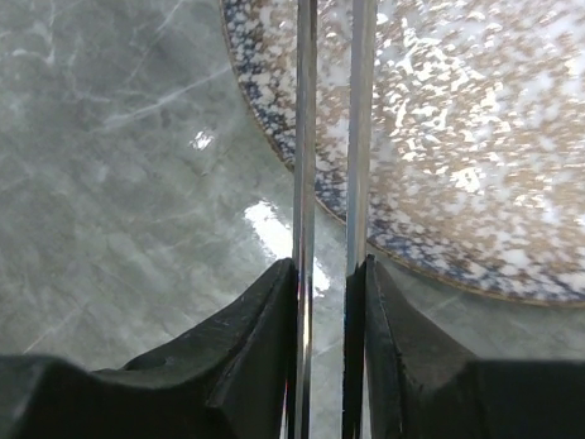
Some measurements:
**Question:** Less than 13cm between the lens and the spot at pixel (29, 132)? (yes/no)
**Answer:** No

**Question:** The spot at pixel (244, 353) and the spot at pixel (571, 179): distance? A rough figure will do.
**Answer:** Looks like 15cm.

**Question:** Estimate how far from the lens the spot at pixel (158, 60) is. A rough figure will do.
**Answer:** About 24cm.

